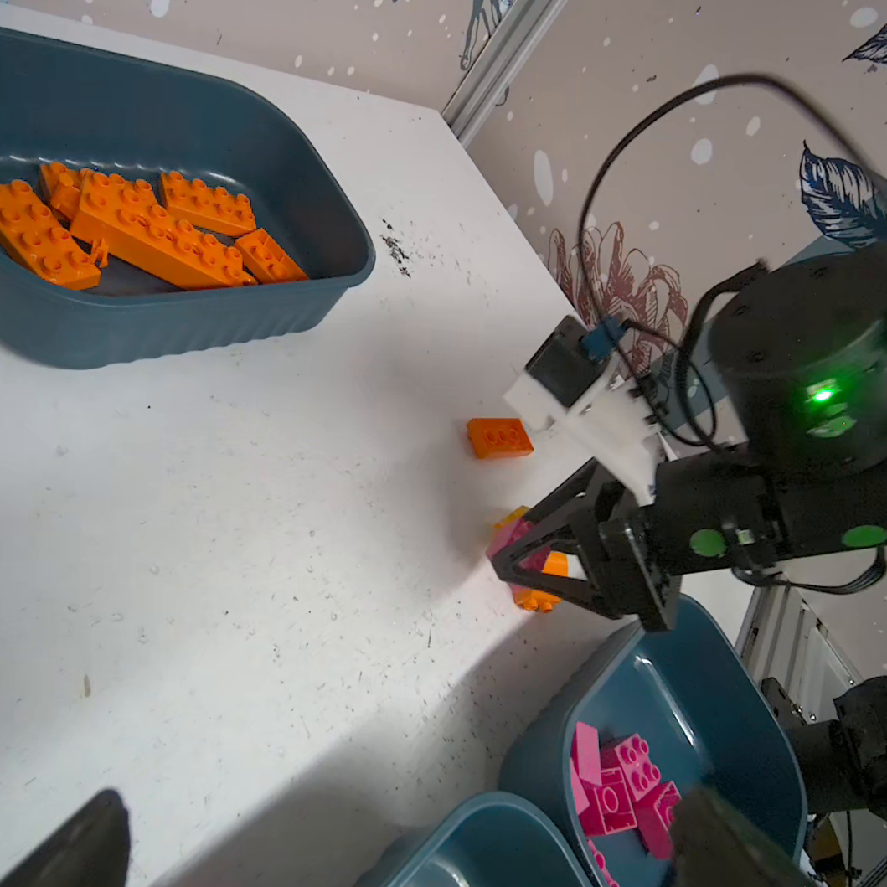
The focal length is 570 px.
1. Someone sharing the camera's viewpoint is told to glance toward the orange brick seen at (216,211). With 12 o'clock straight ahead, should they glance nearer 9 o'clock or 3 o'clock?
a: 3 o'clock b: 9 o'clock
b
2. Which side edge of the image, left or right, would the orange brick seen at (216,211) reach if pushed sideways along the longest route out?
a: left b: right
b
